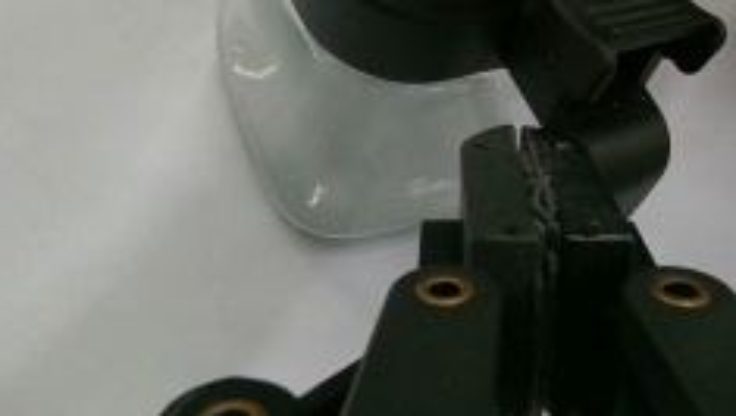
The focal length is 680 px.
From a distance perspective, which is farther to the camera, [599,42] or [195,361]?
[195,361]

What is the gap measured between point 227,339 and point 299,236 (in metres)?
0.028

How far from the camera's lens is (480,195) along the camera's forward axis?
89 mm

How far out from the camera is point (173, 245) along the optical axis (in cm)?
15.5

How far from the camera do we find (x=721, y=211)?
0.618 feet

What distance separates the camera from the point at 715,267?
0.587 ft

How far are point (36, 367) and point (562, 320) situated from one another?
4.20 inches

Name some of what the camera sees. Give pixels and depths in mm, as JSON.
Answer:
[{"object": "latch", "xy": [609, 35], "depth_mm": 98}]

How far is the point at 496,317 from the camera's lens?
0.069m

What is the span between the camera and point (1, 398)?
0.137 meters

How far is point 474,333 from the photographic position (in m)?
0.067

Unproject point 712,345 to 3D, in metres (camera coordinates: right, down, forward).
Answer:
(0.033, 0.013, 0.062)

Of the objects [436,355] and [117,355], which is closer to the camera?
[436,355]

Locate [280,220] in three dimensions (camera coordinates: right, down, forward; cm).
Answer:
(-2.0, 0.3, 16.3)

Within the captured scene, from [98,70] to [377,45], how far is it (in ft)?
0.306

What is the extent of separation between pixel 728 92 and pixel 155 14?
0.582ft

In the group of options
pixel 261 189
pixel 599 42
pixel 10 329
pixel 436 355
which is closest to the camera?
pixel 436 355

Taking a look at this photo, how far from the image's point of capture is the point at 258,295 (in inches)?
6.05
